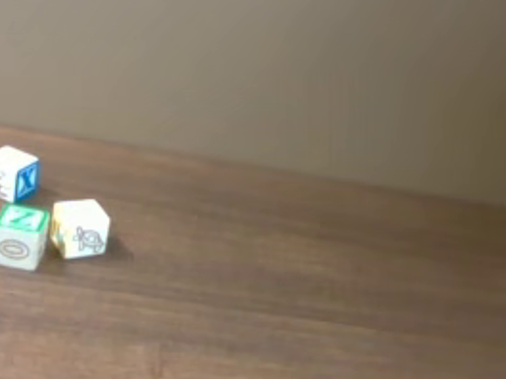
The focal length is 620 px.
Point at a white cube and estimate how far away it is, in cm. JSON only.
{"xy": [81, 221], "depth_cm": 42.8}
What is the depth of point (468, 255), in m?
0.601
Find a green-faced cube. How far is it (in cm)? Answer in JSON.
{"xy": [22, 222], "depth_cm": 40.3}
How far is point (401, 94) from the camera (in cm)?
65.7
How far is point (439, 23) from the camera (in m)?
0.629
